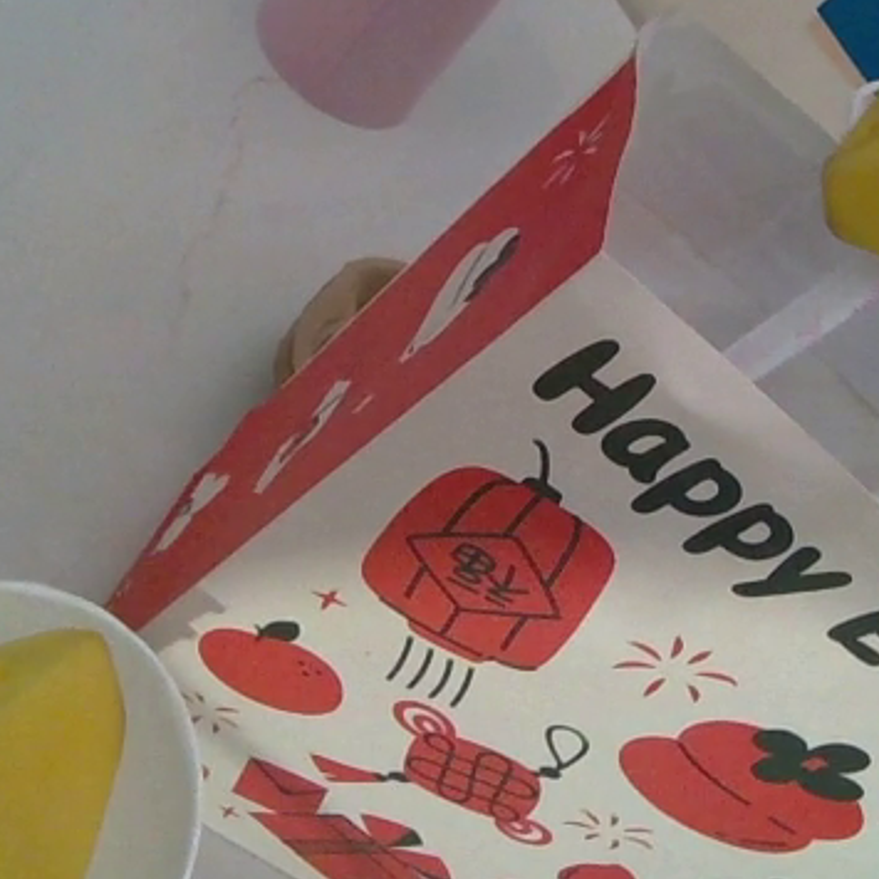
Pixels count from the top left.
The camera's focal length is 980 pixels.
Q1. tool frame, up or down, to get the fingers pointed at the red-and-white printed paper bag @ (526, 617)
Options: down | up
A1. down

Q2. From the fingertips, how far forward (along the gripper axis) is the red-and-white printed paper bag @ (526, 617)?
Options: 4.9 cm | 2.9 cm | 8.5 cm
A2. 8.5 cm

